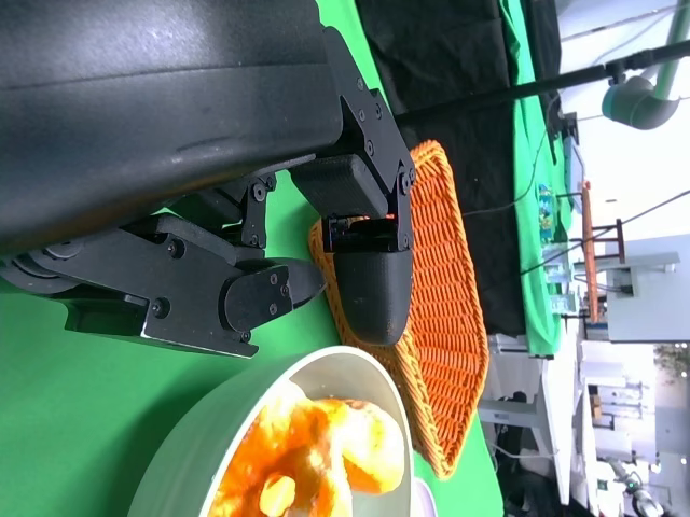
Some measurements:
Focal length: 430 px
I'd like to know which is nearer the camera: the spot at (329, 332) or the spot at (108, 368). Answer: The spot at (108, 368) is nearer the lens.
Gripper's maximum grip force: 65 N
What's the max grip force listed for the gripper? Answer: The gripper's maximum grip force is 65 N.
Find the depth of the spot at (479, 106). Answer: That's 0.803 m.
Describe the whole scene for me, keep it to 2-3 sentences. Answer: A black mechanical gripper reaches in from the left over a green work surface. Near it are an orange wicker-style basket and a light-coloured round container holding something orange and white. Behind that are black and green cloths and a bright, cluttered room with furniture.
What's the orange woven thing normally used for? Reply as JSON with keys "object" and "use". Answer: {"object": "basket", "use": "holding or carrying items such as fruit or bread"}
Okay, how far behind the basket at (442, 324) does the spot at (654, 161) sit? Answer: It's 1.123 m farther away.
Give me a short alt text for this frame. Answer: A black robot gripper hovers over a green surface beside an orange woven basket and a pale round container with orange and white contents.
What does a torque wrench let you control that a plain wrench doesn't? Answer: How tightly a fastener is turned
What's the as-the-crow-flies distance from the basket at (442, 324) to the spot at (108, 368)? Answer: About 0.371 m apart.
